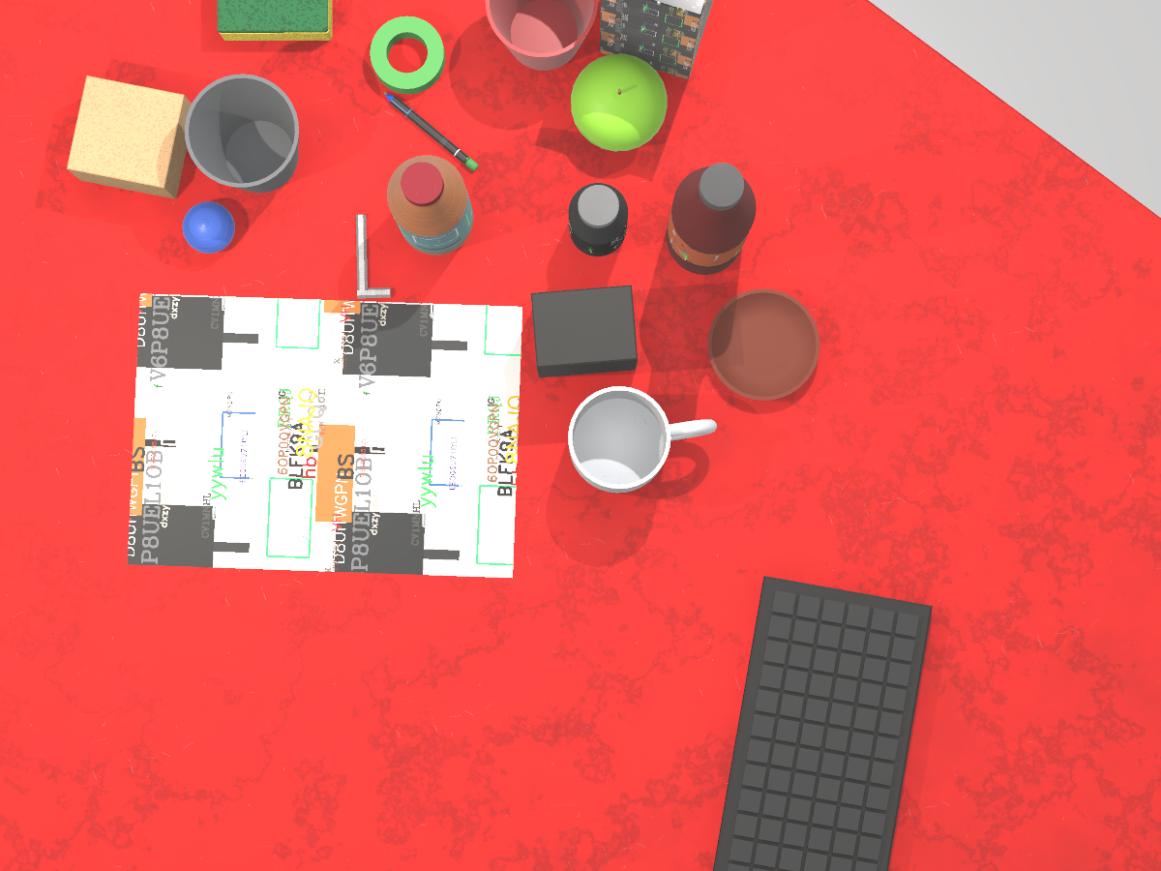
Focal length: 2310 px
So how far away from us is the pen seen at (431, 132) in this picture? The image puts the pen seen at (431, 132) at a depth of 5.9 ft.
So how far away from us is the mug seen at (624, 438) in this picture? The image puts the mug seen at (624, 438) at a depth of 5.8 ft.
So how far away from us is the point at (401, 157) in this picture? The image puts the point at (401, 157) at a depth of 5.9 ft.
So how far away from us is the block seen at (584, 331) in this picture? The image puts the block seen at (584, 331) at a depth of 5.6 ft.
